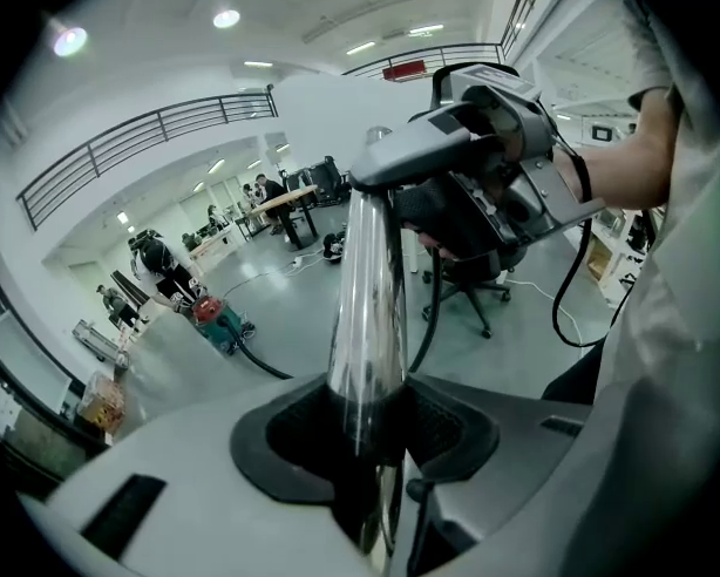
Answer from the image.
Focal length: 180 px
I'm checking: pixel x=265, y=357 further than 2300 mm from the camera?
no
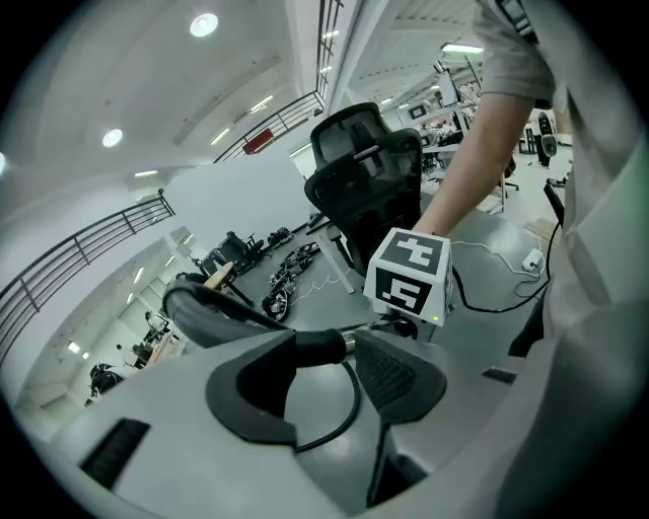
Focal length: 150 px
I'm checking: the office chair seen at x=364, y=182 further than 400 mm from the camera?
yes
